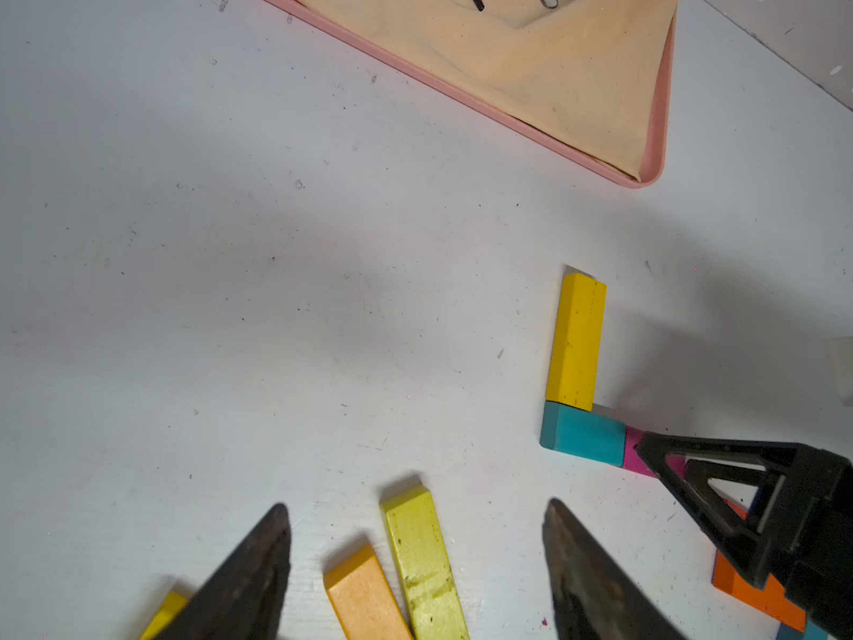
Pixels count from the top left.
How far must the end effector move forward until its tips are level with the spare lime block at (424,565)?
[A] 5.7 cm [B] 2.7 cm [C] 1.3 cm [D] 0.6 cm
[A] 5.7 cm
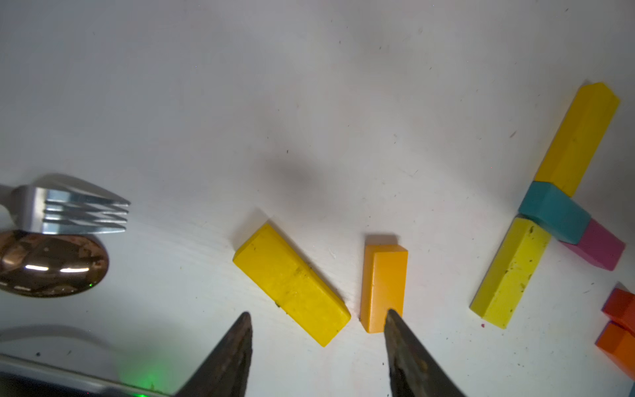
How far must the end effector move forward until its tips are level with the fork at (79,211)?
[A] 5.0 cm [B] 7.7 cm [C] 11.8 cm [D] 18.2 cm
[A] 5.0 cm
